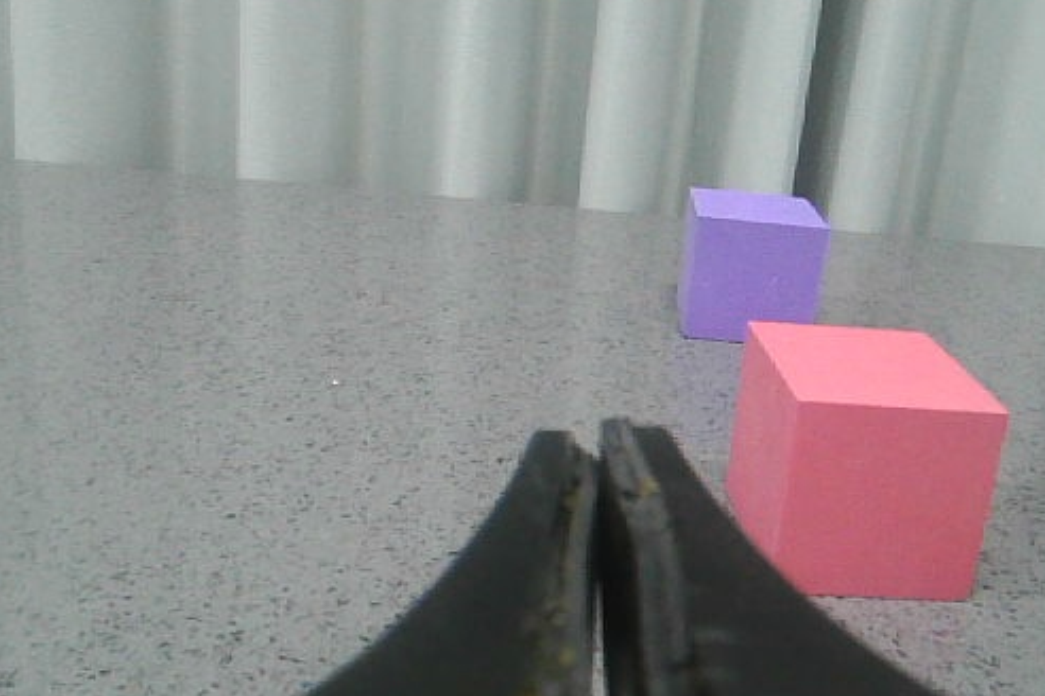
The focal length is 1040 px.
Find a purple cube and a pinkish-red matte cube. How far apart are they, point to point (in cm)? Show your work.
Purple cube: at (755, 249), depth ≈ 47.7 cm
Pinkish-red matte cube: at (869, 440), depth ≈ 28.5 cm
Offset in the image plane ≈ 5.4 cm
Depth offset = 47.7 - 28.5 = 19.2 cm
Distance = √(offset in the image plane² + depth offset²) = √(5.4² + 19.2²) = 19.9 cm
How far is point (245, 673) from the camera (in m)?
0.247
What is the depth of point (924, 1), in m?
0.695
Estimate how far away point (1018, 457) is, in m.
0.399
